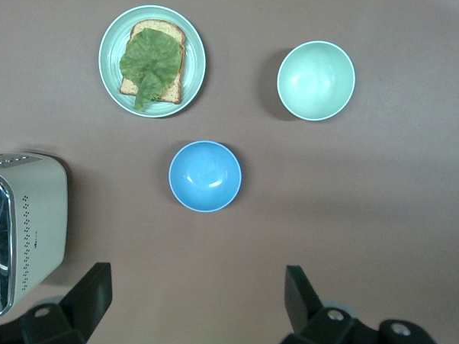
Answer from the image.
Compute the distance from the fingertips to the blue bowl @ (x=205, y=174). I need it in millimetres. 432 millimeters
